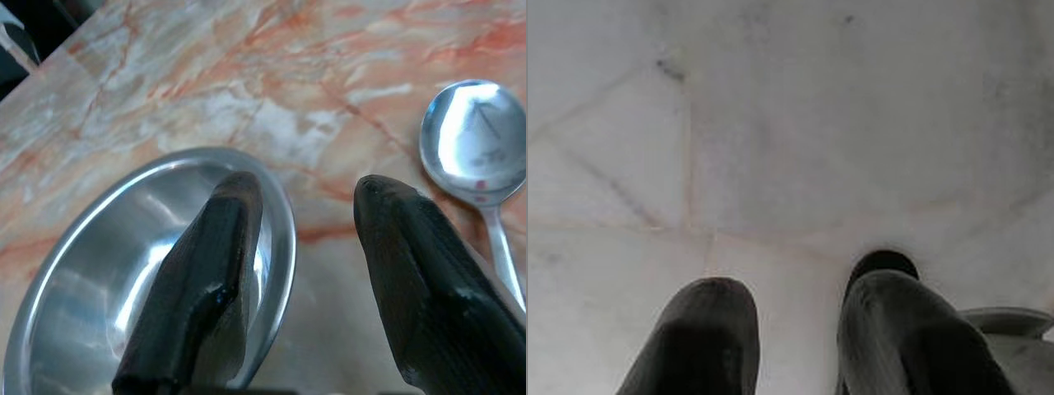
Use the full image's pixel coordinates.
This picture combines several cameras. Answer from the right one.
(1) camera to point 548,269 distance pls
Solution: I'd say 69.0 centimeters.
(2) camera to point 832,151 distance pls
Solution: I'd say 70.1 centimeters.
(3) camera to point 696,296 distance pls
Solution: I'd say 8.3 centimeters.
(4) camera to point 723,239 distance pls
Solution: I'd say 69.3 centimeters.
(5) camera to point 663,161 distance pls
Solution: I'd say 70.1 centimeters.
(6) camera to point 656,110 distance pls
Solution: I'd say 70.7 centimeters.
